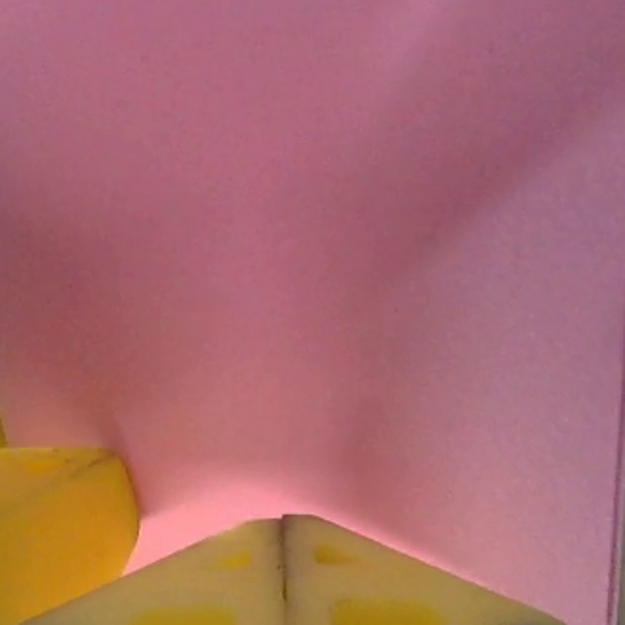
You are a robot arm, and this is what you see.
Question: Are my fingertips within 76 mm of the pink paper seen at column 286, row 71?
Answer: Yes.

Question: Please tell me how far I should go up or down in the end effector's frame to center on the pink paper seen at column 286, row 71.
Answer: Up 56 mm.

